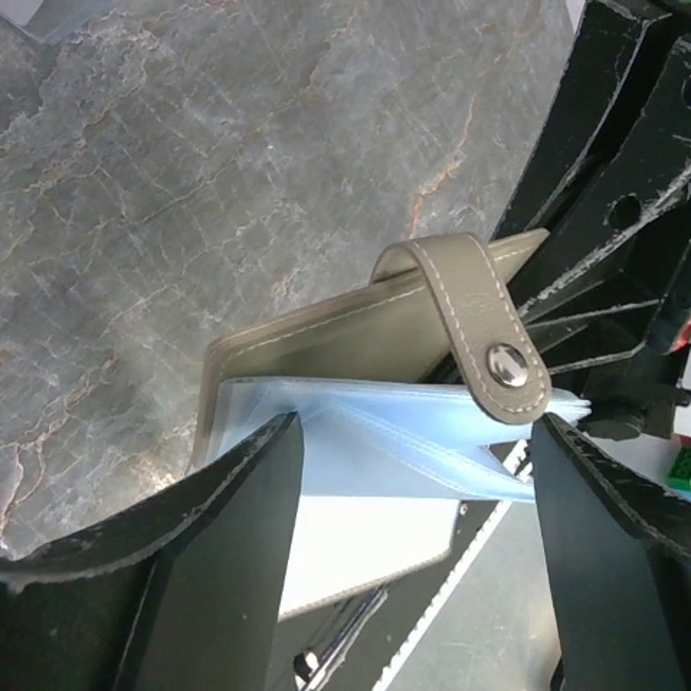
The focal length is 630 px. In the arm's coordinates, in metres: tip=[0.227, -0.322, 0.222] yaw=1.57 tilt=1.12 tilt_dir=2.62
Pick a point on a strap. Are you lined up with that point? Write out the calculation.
Strap: pixel (497, 359)
Going straight down, the gripper lands at: (411, 424)
Error right in the image ≈ -0.011 m, after correcting for the viewing angle (in raw pixels, the point is right of the landing spot)
Error up in the image ≈ 0.016 m
Image right, in the arm's axes = (cos(yaw), sin(yaw)) = (cos(1.57), sin(1.57)) = (0.001, 1.000)
Image up, in the arm's axes = (-sin(yaw), cos(yaw)) = (-1.000, 0.001)
Move = error right × image right + error up × image up = -0.011 × (0.001, 1.000) + 0.016 × (-1.000, 0.001) = (-0.016, -0.011) m
New position = tip + move = (0.227, -0.322) + (-0.016, -0.011) = (0.211, -0.333) m
Distance to move = √((-0.016)² + (-0.011)²) = 0.019 m
Lined up (within 0.02 m)? 0.019 < 0.02, so yes
